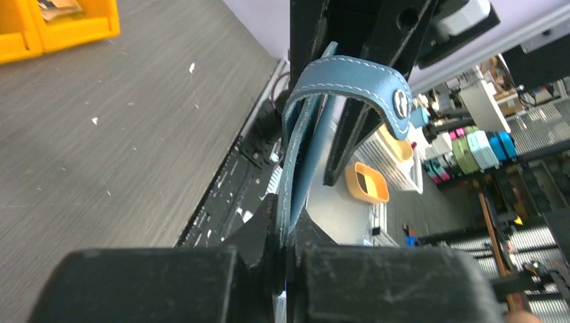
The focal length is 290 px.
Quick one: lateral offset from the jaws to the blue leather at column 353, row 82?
right 2.5 cm
